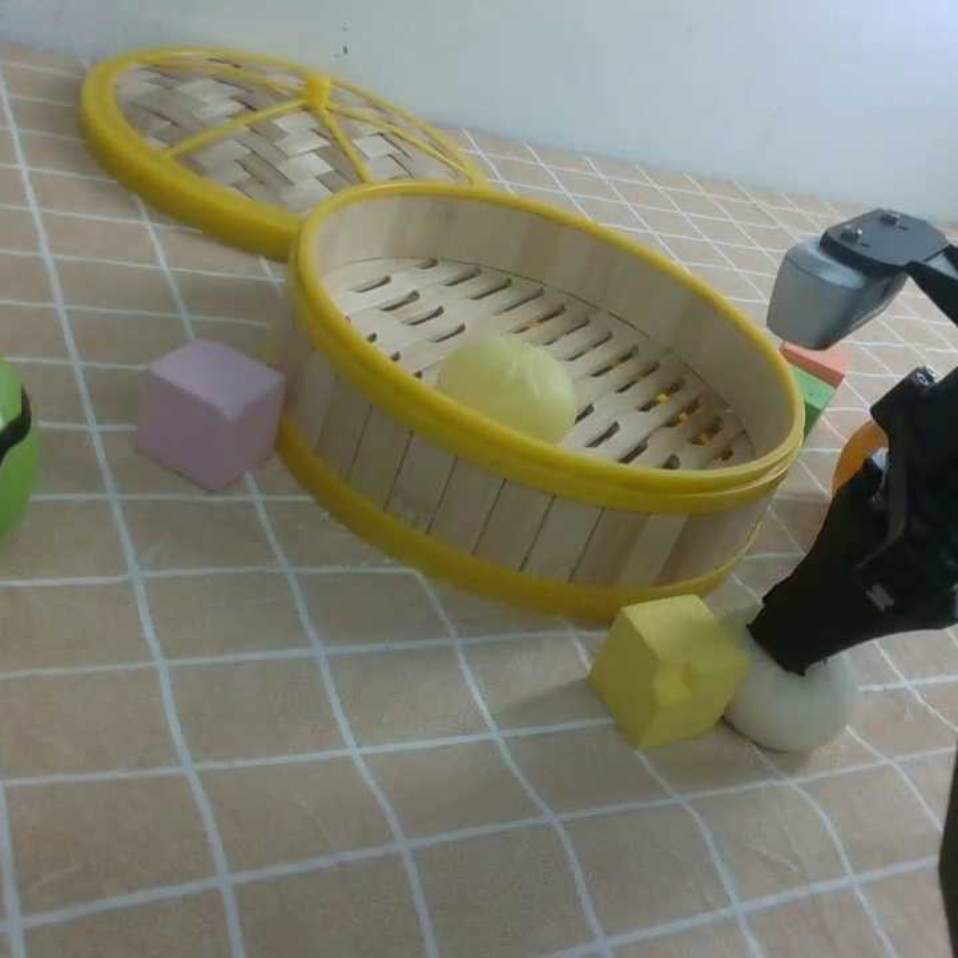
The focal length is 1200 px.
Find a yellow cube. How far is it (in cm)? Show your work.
Location: (667, 669)
Opposite edges: (617, 615), (711, 726)
Size in the image = sqrt((711 - 617)**2 + (726 - 615)**2) = 145 px
Physical size ~ 5.0 cm
Depth = focal length * physical size / size in the image = 1200 * 5.0 / 145 = 41.4 cm
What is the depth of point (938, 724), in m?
0.471
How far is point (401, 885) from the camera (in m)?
0.322
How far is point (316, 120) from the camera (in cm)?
63.5
